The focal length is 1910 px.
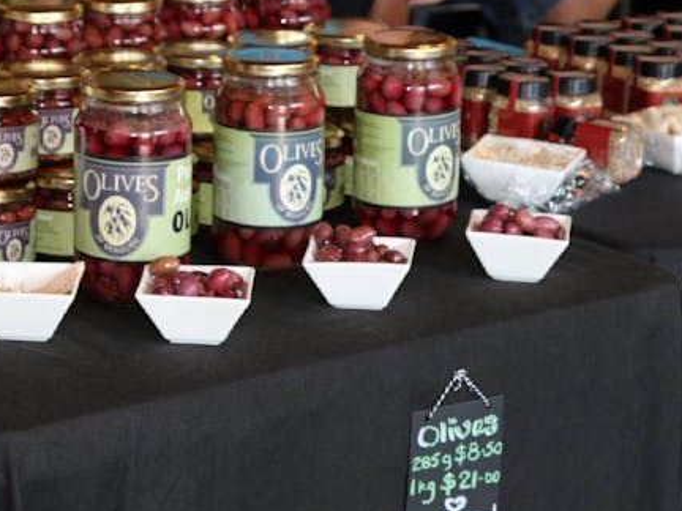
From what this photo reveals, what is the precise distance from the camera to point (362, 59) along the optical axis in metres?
1.72

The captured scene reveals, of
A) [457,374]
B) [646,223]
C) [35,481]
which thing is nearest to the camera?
[35,481]

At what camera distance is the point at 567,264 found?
1612mm

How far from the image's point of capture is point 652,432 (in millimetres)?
1595

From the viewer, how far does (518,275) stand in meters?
1.55

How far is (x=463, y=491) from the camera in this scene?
145 cm

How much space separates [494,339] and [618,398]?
158 mm

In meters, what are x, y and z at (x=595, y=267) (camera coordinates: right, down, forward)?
(0.21, 0.01, 1.61)

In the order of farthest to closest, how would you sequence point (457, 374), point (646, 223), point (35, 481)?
point (646, 223) → point (457, 374) → point (35, 481)

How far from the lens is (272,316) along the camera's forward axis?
4.73 feet

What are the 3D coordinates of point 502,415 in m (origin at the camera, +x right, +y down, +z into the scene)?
(0.12, 0.12, 1.47)

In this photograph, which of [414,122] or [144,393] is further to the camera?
[414,122]

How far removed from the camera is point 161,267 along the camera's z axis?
1.40 meters

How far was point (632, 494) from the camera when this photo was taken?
160 centimetres

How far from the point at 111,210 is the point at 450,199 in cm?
34

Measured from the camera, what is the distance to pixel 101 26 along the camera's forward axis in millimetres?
1715

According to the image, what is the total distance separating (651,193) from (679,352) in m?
0.31

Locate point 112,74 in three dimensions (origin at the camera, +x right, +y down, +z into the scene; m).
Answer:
(-0.17, -0.14, 1.45)

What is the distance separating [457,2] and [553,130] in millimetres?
2102

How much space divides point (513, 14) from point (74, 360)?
270 cm

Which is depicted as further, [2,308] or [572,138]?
[572,138]

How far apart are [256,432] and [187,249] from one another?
0.20 meters

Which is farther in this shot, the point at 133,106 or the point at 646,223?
the point at 646,223
